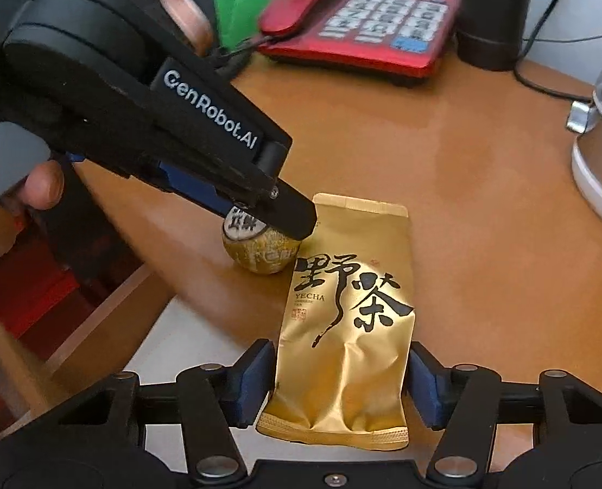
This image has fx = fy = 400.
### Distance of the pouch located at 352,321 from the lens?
Around 124 mm.

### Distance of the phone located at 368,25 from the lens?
Around 327 mm.

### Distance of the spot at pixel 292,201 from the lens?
Around 154 mm.

